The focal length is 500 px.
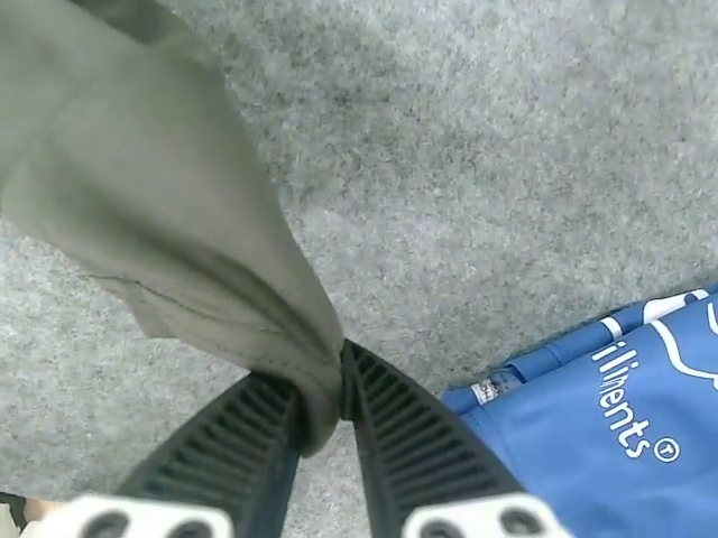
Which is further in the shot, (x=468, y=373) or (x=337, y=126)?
(x=468, y=373)

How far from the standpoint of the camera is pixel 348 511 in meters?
0.282

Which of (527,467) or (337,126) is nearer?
(337,126)

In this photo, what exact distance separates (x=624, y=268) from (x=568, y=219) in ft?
0.140

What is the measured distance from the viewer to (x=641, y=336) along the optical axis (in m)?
0.248

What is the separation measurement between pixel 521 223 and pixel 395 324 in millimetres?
80

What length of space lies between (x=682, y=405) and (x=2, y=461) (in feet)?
1.146

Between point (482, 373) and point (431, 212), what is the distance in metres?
0.093

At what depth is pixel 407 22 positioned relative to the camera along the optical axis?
0.218 meters

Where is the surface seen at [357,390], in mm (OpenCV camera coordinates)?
(-3, 28, 116)

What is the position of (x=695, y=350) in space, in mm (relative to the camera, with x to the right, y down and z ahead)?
(163, 40, 254)

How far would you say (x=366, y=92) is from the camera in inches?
8.78

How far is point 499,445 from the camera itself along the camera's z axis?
0.805 feet

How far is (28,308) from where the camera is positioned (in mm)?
231

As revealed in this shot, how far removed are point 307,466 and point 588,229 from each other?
190mm

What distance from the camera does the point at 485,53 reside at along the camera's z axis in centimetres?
22.5

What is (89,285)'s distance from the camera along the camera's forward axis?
0.231m

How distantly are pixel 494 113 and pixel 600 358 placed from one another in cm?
12.8

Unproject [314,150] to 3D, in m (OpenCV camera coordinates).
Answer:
(-0.025, -0.053, 0.227)

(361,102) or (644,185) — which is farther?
(644,185)

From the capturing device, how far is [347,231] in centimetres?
23.9
